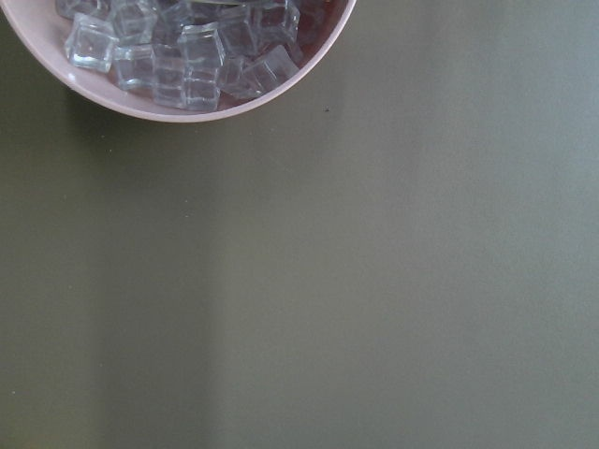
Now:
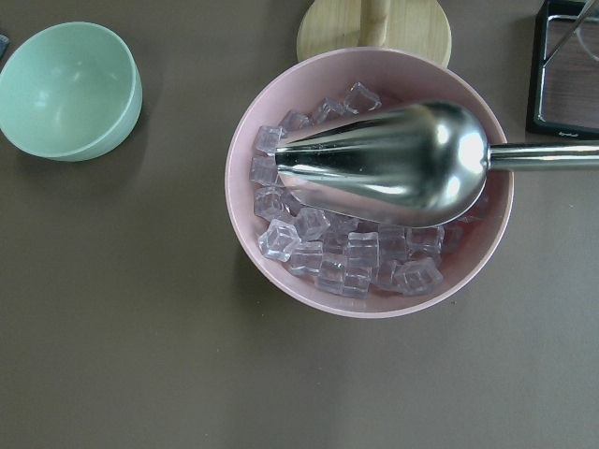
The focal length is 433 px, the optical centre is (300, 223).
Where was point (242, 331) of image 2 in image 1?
[90, 172]
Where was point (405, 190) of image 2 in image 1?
out of view
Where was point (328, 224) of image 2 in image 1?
[155, 16]
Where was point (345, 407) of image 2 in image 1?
[220, 237]
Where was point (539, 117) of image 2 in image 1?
out of view
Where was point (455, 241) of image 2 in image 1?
[316, 29]
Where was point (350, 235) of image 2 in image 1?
[185, 29]
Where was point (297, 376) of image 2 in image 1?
[162, 213]
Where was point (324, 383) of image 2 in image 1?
[193, 216]
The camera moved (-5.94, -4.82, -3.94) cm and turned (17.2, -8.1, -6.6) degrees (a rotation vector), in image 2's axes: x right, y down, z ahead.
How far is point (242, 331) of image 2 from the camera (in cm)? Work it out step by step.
Match in image 1: (90, 172)
Lens distortion: small
Without the rotation = (90, 172) rotated by (-17.2, 8.1, 6.6) degrees = (160, 283)
Disparity in x = 160 - 242 = -82 px
Pixels from centre = 160 - 300 = -140 px
Depth = (focal length × move right - pixels from centre × move ahead) / disparity = (433 × (-5.94) - (-140) × (-3.94)) / (-82) = (-2572.02 - 551.6) / (-82) = -3123.62 / (-82) = 38.1 cm
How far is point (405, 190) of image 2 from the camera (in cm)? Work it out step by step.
Match in image 1: out of view, so can't triangulate
Estimated depth ≈ 29.1 cm
